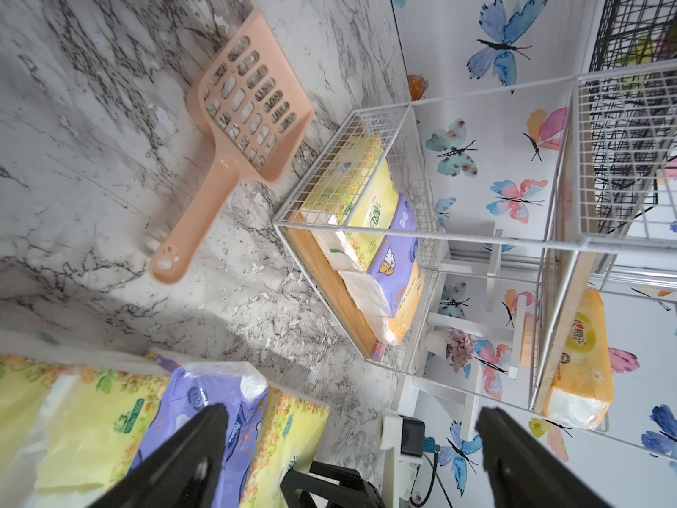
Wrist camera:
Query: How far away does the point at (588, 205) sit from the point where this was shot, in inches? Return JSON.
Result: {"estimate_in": 6.6}
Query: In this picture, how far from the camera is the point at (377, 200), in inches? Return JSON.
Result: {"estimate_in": 12.9}
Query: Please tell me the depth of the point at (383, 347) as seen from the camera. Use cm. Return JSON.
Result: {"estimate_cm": 49.9}
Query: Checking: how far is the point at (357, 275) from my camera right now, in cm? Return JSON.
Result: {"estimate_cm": 33.4}
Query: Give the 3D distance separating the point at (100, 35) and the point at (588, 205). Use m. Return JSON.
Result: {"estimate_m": 0.296}
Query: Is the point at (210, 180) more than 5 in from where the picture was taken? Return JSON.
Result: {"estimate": true}
